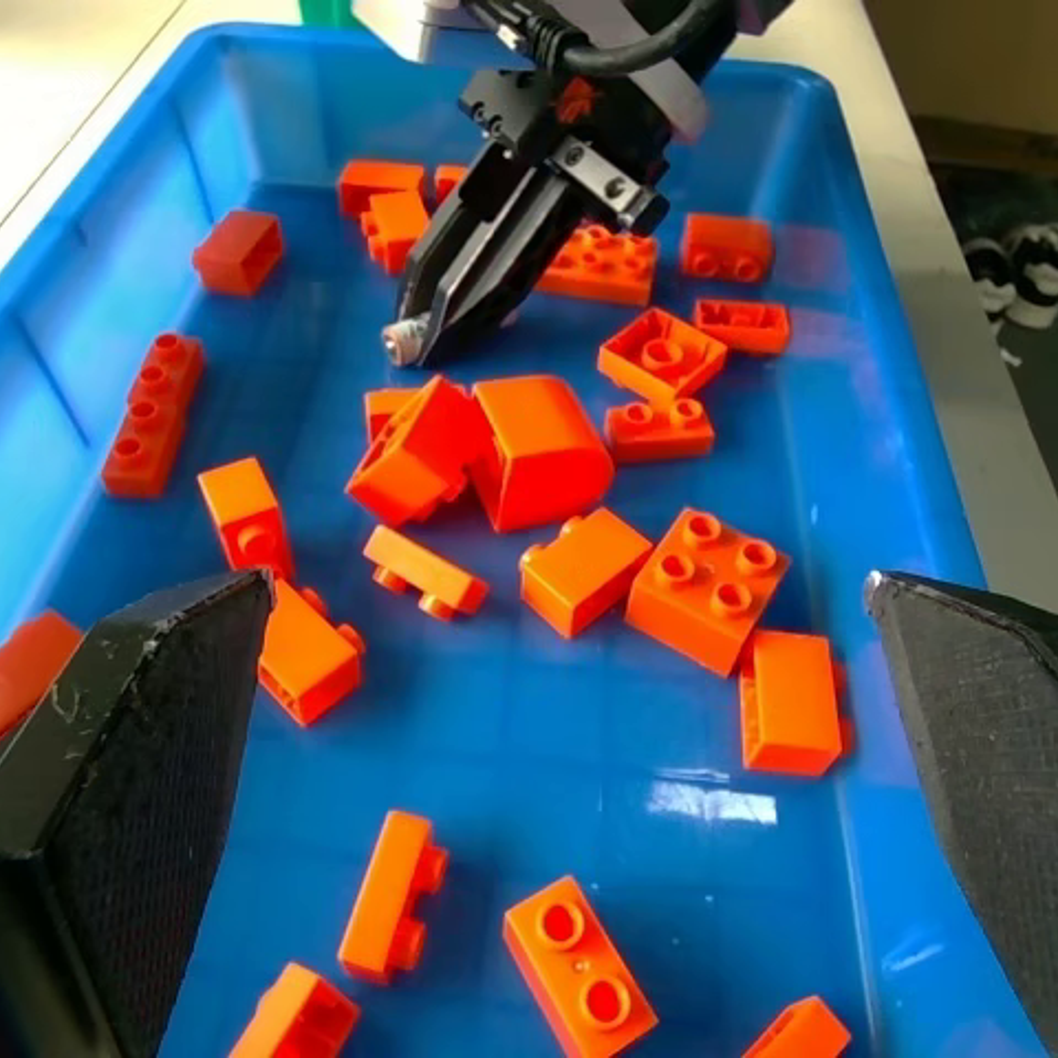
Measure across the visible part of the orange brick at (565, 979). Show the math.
Real span ~ 1.6 cm
Endpoints: (537, 997), (614, 950)
Span in the image = sqrt((614 - 537)**2 + (997 - 950)**2) = 90 px
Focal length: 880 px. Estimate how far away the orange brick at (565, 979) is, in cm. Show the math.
Depth = focal length * real span / span in the image = 880 * 1.6 / 90 = 15.6 cm
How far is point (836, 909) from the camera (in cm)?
17.7
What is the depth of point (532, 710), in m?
0.202
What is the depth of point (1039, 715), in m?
0.068
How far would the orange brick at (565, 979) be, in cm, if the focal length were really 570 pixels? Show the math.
Depth = focal length * real span / span in the image = 570 * 1.6 / 90 = 10.1 cm
